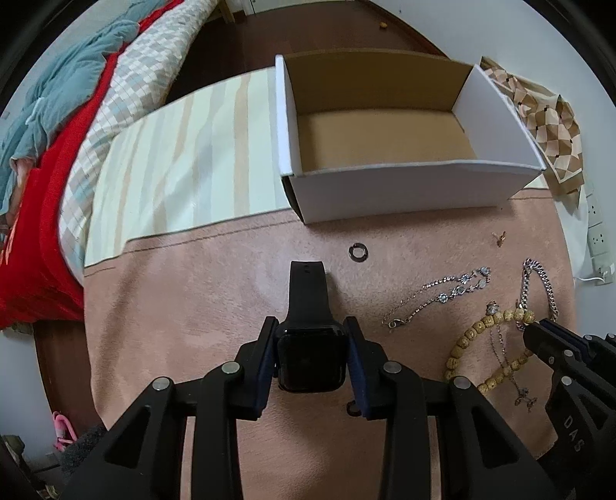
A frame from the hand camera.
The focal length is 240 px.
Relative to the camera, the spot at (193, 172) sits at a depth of 7.4 inches.
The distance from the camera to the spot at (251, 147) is 7.6 inches.
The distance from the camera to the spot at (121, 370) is 6.4 inches.
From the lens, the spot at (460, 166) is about 3.9 inches away.
